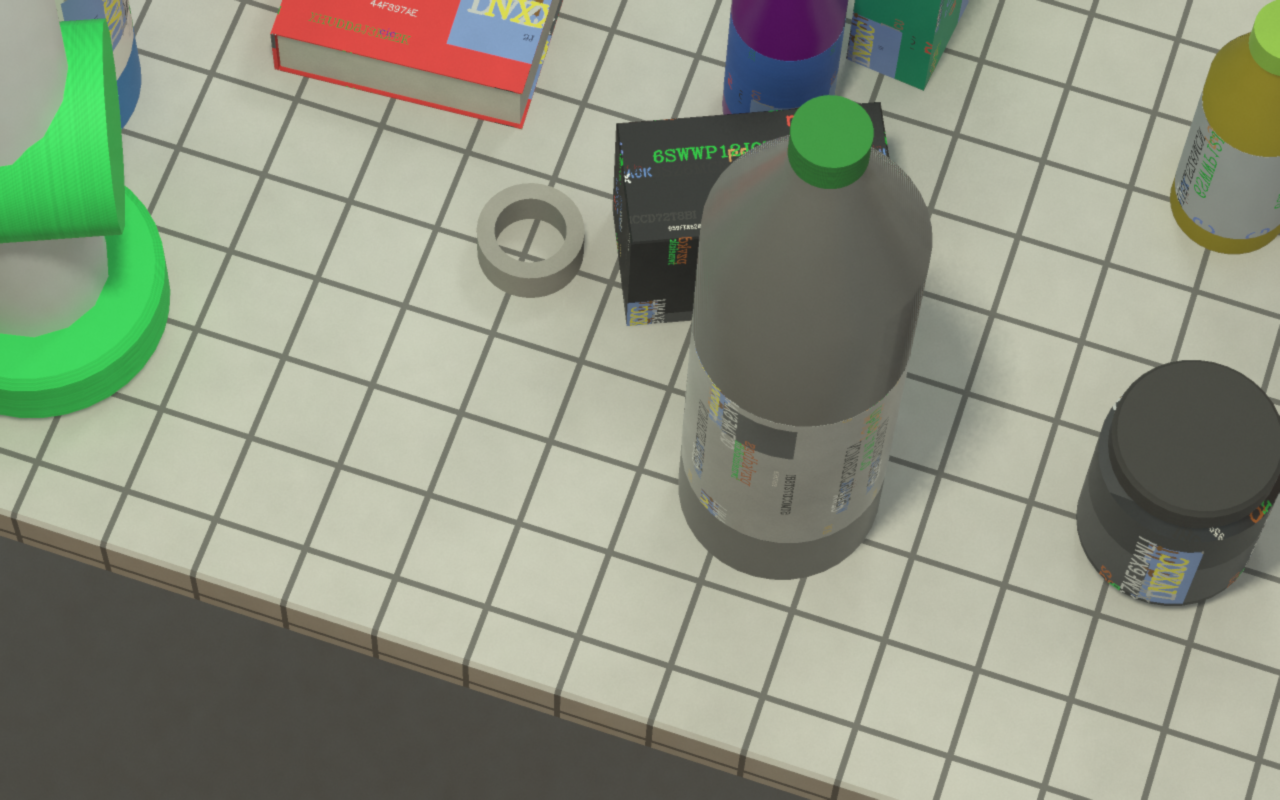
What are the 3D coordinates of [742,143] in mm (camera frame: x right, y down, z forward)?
(44, -110, 1601)

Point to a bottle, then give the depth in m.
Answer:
(800, 344), 1.395 m

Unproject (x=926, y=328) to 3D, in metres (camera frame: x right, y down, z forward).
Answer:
(0.127, -0.032, 1.653)

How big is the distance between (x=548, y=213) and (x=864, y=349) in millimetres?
292

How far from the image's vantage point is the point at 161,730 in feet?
8.158

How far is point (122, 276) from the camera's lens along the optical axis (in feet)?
5.297

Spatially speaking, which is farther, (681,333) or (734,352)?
(681,333)

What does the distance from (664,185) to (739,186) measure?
204 mm

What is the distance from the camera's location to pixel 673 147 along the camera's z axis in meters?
1.599

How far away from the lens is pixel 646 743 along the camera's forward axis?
1.592 m

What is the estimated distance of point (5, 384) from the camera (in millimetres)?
1593

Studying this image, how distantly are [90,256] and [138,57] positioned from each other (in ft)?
0.476

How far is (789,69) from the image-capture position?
162.2cm

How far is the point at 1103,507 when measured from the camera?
1554 mm

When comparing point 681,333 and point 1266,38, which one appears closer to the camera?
point 1266,38

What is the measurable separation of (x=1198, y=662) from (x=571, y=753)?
0.951m

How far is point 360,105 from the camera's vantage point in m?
1.695
